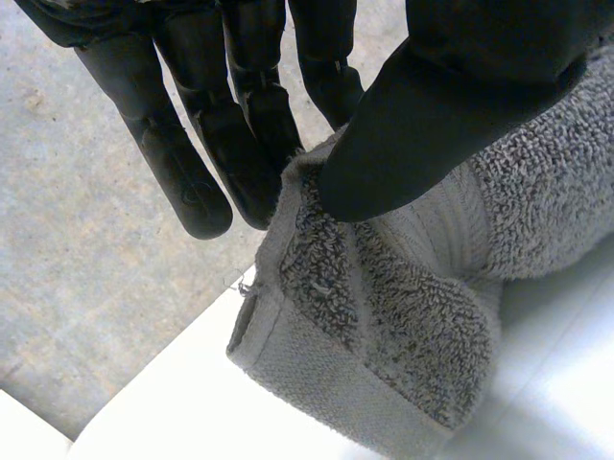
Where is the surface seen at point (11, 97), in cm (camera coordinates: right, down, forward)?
(-42.9, -19.7, 54.1)

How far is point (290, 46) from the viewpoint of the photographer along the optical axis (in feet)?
2.216

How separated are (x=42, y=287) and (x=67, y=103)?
282 mm

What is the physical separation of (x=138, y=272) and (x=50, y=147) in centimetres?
22.9

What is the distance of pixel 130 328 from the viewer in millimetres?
611

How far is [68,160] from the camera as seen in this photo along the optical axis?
1.865ft

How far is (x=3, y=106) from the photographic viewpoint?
0.538m

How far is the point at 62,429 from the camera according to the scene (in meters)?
0.580

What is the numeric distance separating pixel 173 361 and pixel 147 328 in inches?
4.18

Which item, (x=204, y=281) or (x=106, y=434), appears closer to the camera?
(x=106, y=434)

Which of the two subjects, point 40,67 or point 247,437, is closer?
point 247,437

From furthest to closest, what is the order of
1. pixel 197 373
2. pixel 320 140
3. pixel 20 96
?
pixel 320 140
pixel 20 96
pixel 197 373

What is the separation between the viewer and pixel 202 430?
1.077 ft

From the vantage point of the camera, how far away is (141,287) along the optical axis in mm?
613

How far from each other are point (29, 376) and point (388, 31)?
0.868 metres

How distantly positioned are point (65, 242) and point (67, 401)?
25.0cm

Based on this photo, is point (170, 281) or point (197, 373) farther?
point (170, 281)

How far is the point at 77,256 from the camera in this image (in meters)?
0.580

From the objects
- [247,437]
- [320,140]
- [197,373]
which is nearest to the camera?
[247,437]

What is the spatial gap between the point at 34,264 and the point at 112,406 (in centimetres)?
24.6

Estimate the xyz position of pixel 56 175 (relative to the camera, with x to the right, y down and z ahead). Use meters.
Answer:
(-0.380, -0.087, 0.564)

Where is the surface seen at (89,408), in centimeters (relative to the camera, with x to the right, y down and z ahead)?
(-34.8, 28.1, 59.5)

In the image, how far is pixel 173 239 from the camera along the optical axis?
62.6 centimetres
